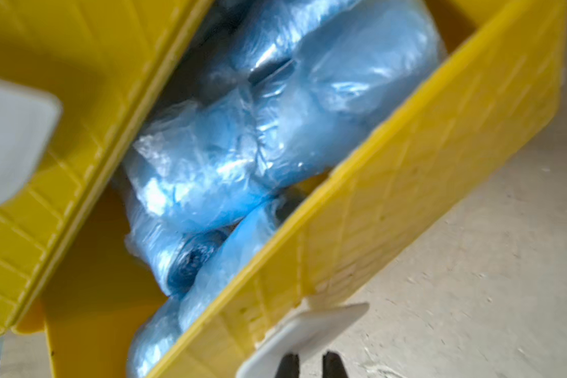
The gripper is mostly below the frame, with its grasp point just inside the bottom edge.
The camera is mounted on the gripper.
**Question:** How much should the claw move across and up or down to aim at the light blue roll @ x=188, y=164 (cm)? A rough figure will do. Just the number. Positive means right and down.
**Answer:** (-4, -4)

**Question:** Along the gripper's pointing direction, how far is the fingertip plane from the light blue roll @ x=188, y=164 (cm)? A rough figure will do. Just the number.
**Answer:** 4

